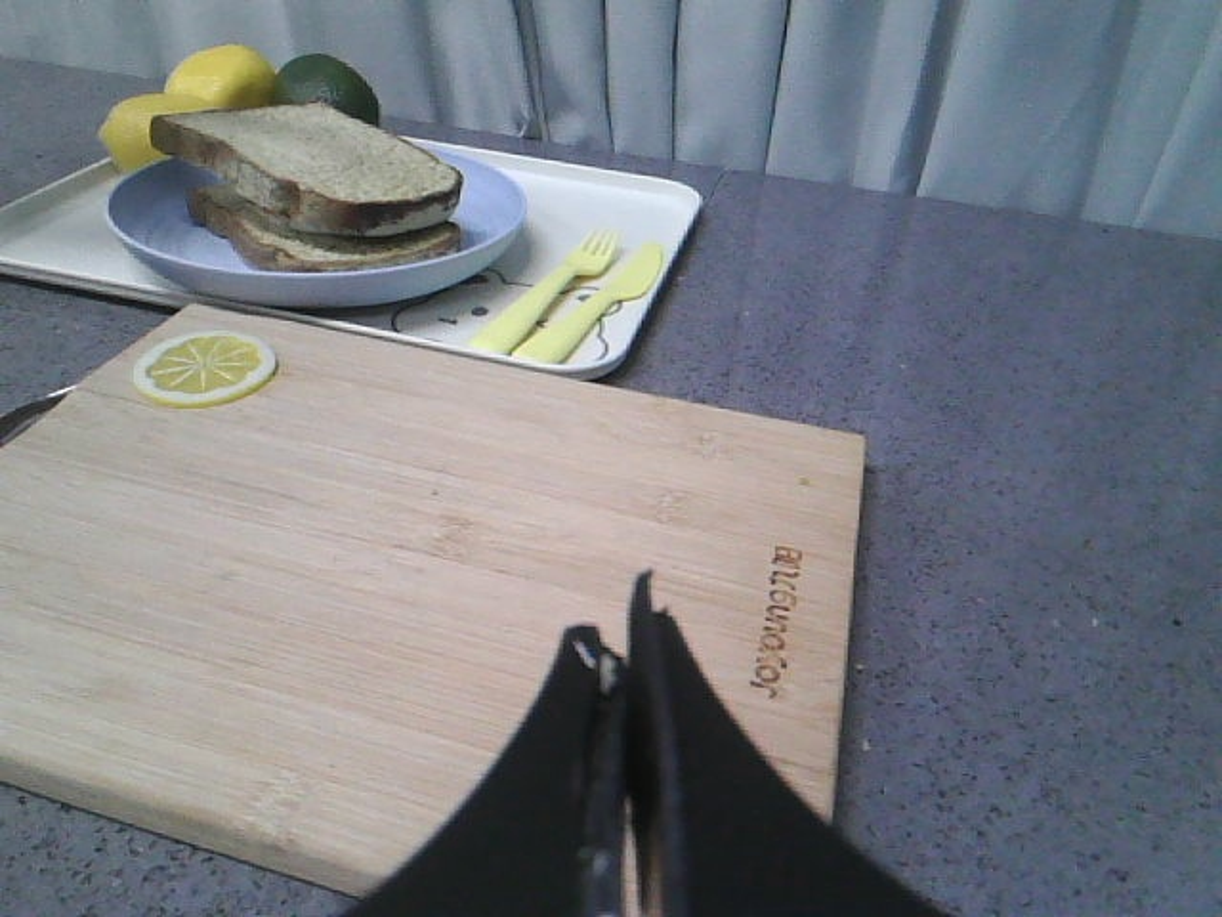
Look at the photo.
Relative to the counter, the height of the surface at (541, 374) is 16 mm.
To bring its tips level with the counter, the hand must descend 153 mm.
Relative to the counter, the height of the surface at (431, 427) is 15 mm.
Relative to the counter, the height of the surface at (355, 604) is 15 mm.
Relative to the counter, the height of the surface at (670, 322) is 0 mm.
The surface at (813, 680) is 18 mm above the counter.
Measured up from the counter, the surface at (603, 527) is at 16 mm.
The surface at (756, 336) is 0 mm above the counter.
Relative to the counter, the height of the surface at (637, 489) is 17 mm.
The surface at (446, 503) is 15 mm above the counter.
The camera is 246 mm above the counter.
